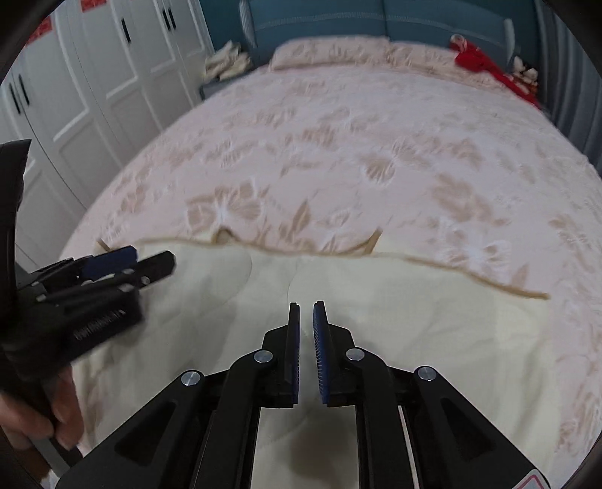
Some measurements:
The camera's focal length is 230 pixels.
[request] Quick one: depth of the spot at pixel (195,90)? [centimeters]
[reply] Its depth is about 137.0cm.
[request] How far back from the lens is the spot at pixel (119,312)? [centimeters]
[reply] Roughly 8.3cm from the viewpoint.
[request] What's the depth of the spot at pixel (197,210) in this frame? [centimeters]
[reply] Approximately 34.0cm.
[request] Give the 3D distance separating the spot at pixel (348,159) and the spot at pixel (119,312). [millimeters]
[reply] Best guess: 361mm.
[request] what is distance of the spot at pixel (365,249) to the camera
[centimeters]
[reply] Approximately 24.4cm.
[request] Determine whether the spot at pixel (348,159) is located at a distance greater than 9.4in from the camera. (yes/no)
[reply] yes
